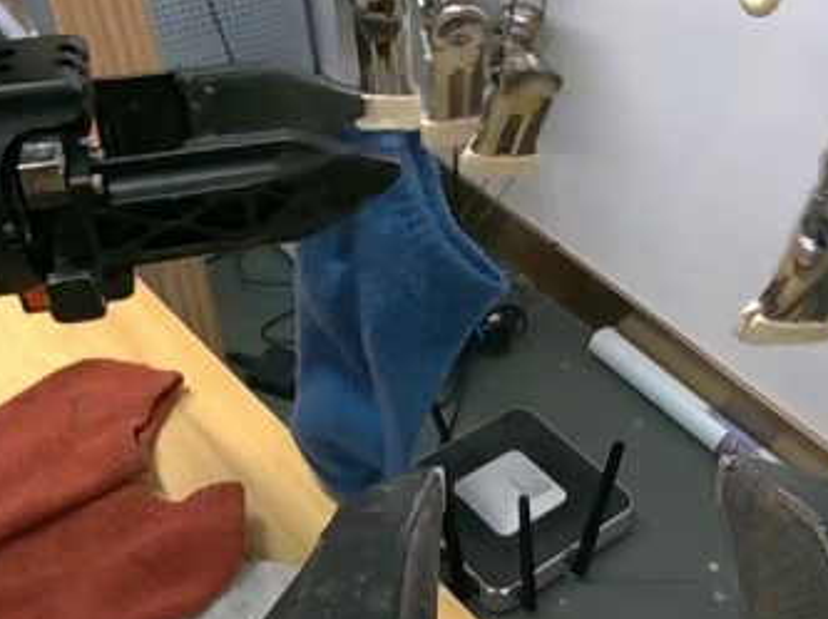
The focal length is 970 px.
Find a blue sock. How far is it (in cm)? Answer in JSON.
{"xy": [396, 287], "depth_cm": 30.0}
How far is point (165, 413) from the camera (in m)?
0.462
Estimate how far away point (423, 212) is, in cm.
28.2
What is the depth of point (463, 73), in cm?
28.1
